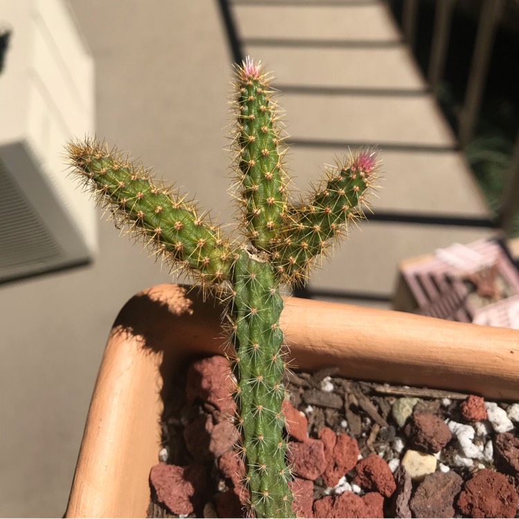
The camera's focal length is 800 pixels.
From the camera's point of view, which is nearer: point <117, 201> or the wood chip seen at <417, 392>? Answer in a sentence.
Point <117, 201> is closer.
farther from camera: the green cactus stem seen at <259, 156> or the red lava rock seen at <211, 383>? Answer in a sentence.
The red lava rock, it's more distant.
I'm trying to tell which is farther from the camera, point <269, 384> or point <157, 391>. Tell me briefly.
Farther: point <157, 391>
Please estimate how far the green cactus stem seen at <259, 156> lies from the wood chip seen at <417, 392>. Measure in cm. Tell me briefly.
Estimated: 13.6 centimetres.
In this image, is point <230, 272> over 71 centimetres away from the camera?
No.
